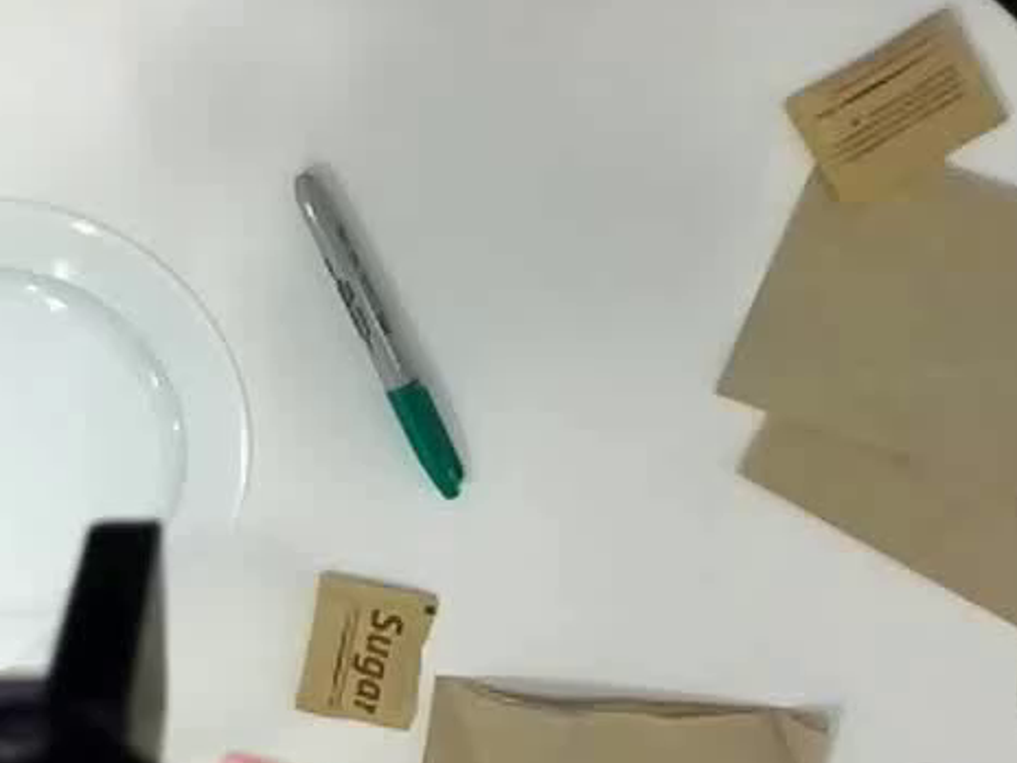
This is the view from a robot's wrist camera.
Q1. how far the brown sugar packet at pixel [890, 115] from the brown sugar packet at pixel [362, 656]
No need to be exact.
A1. My estimate is 28 cm.

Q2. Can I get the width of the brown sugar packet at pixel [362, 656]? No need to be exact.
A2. Maybe 5 cm.

